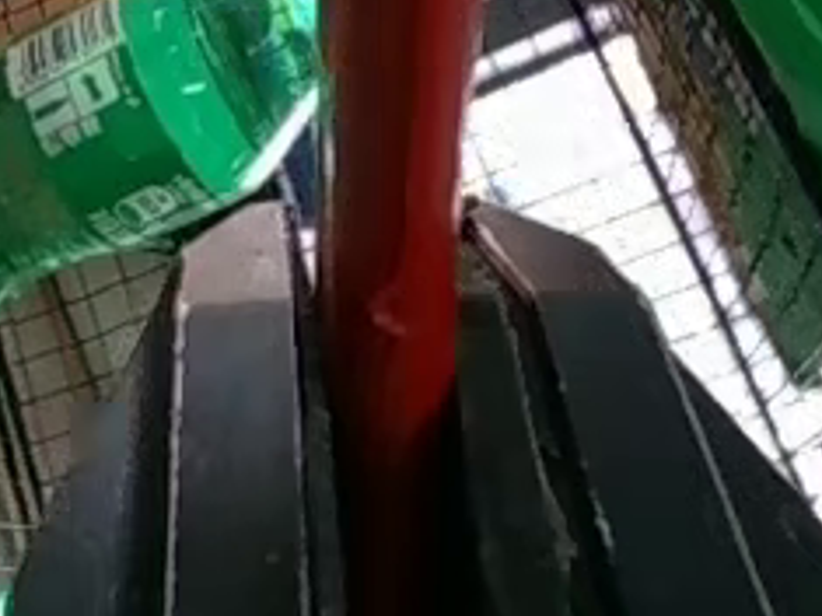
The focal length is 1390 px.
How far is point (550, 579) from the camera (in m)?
0.063
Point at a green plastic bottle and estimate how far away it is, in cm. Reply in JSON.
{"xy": [141, 113], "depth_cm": 31.9}
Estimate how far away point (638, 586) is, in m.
0.061
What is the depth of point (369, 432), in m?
0.071
